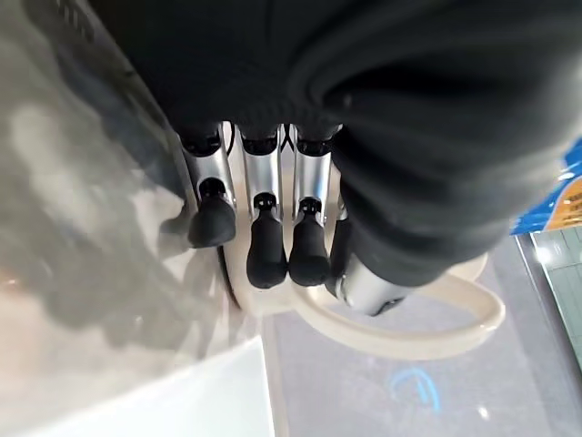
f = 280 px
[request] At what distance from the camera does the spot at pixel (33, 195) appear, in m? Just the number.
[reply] 0.069
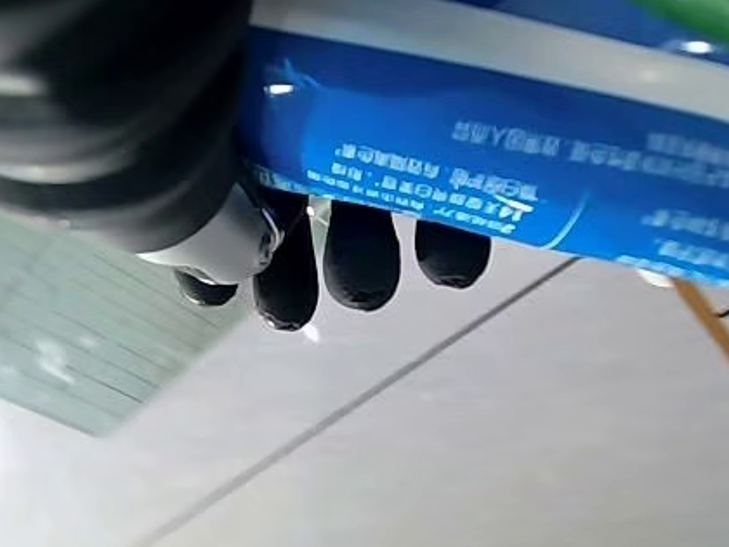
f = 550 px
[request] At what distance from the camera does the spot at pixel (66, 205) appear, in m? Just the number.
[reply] 0.063
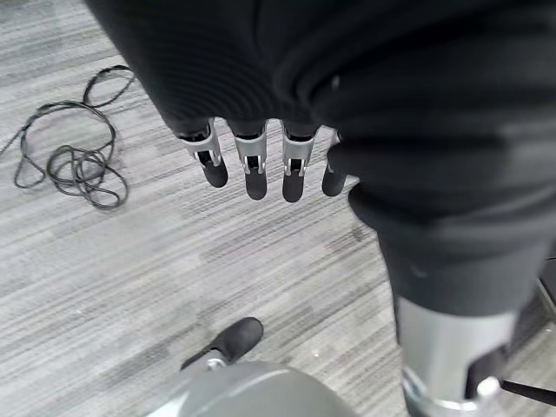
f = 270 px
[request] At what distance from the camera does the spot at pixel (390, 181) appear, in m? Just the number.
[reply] 0.066
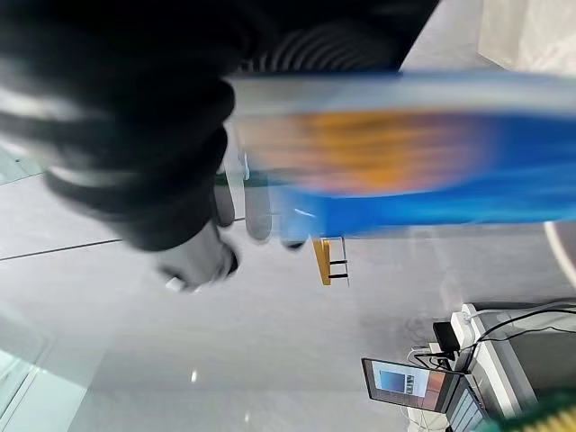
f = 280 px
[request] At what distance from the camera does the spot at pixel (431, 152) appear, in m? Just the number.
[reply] 0.098
